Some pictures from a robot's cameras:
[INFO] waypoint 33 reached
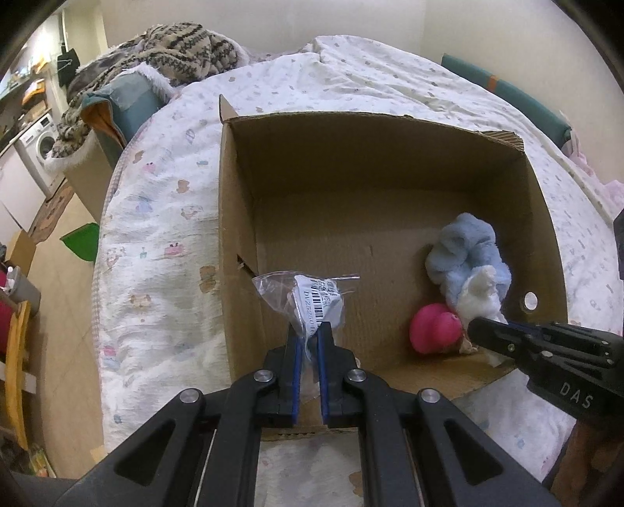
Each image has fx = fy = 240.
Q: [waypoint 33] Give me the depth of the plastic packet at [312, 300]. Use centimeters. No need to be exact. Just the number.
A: 12
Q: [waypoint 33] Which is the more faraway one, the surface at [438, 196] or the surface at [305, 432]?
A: surface at [438, 196]
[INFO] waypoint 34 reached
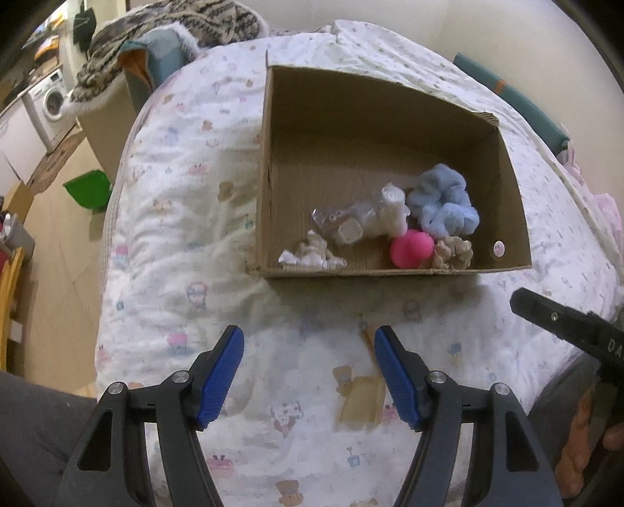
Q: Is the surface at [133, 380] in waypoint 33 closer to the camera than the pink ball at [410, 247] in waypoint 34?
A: Yes.
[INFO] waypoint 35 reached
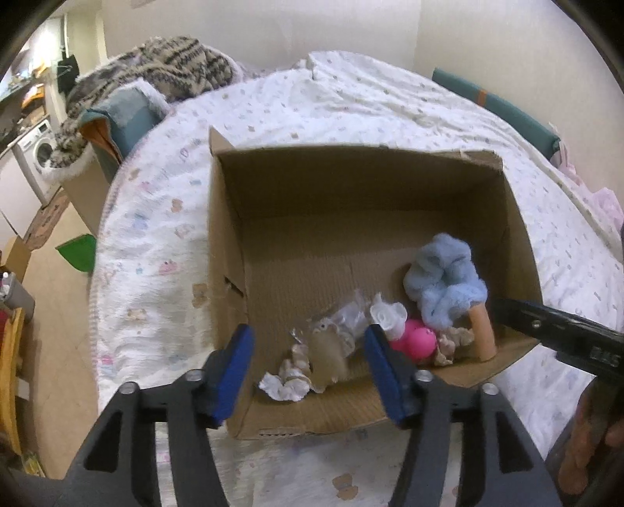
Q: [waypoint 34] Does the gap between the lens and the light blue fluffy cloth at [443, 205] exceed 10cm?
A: Yes.
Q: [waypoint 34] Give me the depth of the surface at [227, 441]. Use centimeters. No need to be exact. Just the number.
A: 15
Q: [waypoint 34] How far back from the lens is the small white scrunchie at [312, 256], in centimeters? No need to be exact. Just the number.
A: 21
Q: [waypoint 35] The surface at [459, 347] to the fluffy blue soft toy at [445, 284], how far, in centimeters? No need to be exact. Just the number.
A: 6
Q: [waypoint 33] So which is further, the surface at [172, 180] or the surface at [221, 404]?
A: surface at [172, 180]
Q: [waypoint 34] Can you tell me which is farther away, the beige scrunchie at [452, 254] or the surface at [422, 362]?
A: beige scrunchie at [452, 254]
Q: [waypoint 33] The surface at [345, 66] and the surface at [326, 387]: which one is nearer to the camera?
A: surface at [326, 387]
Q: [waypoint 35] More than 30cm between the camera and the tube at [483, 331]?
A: No.
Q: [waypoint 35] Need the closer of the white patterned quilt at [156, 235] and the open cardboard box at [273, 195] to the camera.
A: open cardboard box
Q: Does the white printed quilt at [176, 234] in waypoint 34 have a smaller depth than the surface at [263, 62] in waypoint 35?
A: Yes.
